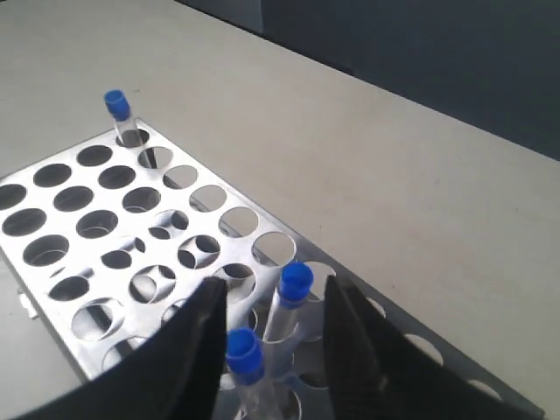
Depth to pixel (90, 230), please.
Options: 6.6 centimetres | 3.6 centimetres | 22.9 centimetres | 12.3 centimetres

22.9 centimetres

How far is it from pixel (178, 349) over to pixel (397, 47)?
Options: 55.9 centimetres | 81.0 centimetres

81.0 centimetres

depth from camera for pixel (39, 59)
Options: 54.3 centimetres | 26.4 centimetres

54.3 centimetres

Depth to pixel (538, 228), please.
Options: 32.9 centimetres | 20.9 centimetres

32.9 centimetres

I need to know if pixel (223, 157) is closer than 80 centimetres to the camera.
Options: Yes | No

Yes

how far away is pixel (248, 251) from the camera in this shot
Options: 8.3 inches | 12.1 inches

8.3 inches

